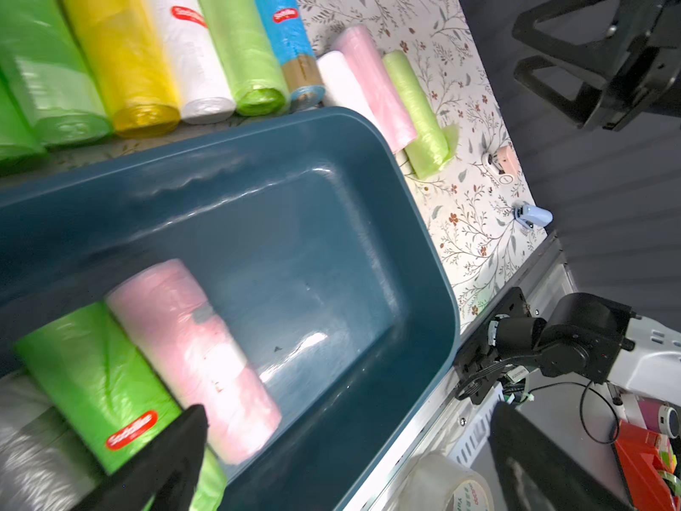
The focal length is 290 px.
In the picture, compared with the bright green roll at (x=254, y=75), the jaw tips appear lower.
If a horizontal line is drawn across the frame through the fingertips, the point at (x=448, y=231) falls above it.
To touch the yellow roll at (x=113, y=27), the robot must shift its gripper 6 inches left, 5 inches up and 7 inches forward.
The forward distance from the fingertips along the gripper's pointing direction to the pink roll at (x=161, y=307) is 3 inches.
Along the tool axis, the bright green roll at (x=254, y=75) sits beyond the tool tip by 8 inches.
